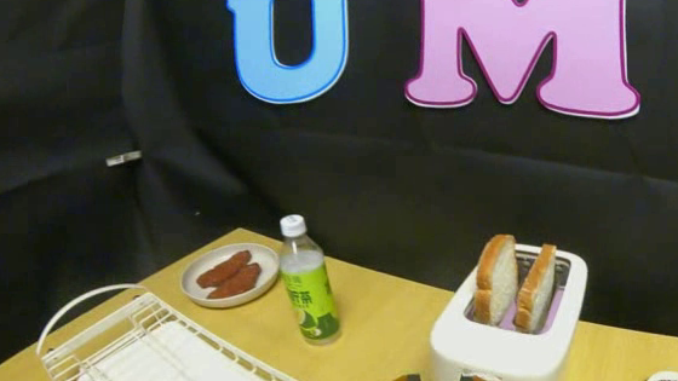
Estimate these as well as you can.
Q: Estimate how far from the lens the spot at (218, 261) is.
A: ~79.7 cm
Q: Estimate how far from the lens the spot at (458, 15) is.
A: ~50.7 cm
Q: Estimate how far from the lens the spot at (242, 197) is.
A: ~101.3 cm
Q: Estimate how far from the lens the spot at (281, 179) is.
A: ~84.6 cm
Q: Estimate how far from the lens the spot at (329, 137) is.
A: ~72.8 cm
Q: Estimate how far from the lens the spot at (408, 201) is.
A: ~67.7 cm
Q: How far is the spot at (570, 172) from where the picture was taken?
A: ~50.0 cm
